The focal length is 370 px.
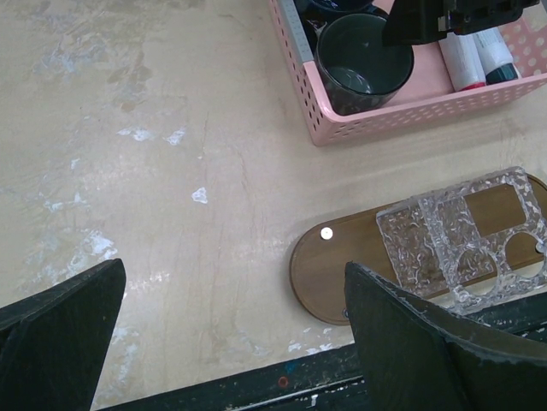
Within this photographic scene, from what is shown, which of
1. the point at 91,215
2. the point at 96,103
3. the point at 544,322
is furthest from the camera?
the point at 544,322

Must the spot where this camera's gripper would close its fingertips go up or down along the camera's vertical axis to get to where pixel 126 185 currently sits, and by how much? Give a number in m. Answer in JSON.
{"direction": "up", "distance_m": 0.046}

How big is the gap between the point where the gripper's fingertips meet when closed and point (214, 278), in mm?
229

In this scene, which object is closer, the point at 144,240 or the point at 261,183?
the point at 144,240

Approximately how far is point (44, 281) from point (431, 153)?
1.426ft

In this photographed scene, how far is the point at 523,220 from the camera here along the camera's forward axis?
1.020 feet

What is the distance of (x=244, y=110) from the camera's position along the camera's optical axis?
41.1cm

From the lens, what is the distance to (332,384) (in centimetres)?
36.4

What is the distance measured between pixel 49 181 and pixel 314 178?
0.28 m

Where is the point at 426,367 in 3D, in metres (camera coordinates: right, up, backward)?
(0.032, -0.035, -0.080)

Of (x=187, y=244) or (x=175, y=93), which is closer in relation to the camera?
(x=187, y=244)

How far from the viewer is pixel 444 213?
300 mm

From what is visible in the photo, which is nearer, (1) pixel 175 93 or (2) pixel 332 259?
(2) pixel 332 259

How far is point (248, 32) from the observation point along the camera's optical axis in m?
0.43

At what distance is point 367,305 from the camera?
0.12 meters

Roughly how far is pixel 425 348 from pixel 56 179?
1.258ft

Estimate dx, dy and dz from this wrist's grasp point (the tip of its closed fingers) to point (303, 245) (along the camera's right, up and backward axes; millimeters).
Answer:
(45, -14, -214)

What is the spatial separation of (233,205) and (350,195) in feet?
0.42

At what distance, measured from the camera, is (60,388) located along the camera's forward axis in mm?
95

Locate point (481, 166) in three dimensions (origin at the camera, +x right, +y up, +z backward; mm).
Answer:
(242, 45, -442)

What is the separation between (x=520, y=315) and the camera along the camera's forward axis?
41.2 centimetres

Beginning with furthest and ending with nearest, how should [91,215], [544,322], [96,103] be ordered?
[544,322] → [96,103] → [91,215]

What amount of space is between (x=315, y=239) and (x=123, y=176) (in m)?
0.21

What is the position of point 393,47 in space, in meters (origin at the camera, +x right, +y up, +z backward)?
(0.113, 0.150, -0.356)

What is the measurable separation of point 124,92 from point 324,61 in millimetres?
215

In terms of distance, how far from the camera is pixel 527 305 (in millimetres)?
415

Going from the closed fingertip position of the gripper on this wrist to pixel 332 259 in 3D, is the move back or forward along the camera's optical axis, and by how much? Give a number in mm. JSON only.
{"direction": "forward", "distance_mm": 215}
